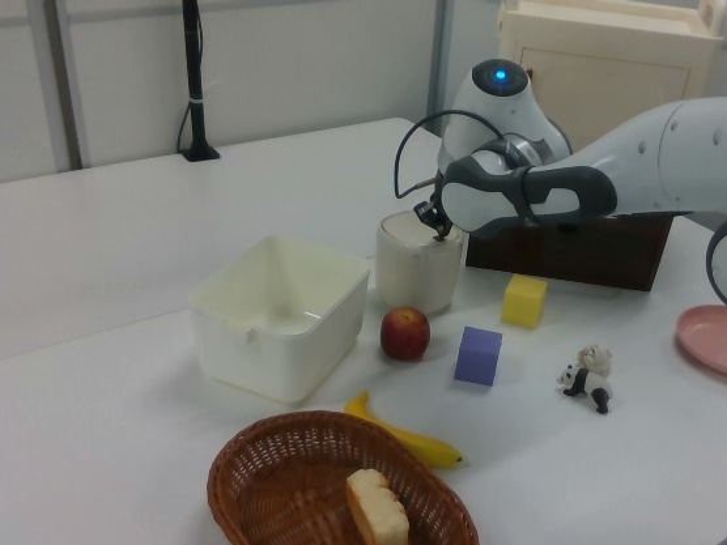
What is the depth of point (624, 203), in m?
0.816
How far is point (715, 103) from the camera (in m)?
0.743
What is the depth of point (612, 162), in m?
0.802
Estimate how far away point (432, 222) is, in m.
1.212
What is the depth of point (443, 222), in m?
1.234
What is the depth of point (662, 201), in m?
0.795
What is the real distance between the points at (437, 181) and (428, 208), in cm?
5.0
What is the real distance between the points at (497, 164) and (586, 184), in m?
0.158
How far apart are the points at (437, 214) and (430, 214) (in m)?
0.045
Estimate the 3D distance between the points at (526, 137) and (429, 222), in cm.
27.4
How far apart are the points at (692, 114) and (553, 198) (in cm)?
16.5
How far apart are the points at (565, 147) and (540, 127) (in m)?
0.040
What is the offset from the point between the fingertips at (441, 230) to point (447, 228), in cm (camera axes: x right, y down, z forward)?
1.0, -0.2, -1.8
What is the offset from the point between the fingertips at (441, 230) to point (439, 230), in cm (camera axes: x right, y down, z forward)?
-0.3, 0.2, -2.2
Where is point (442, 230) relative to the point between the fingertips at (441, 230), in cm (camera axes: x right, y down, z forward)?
0.1, 0.2, -2.3
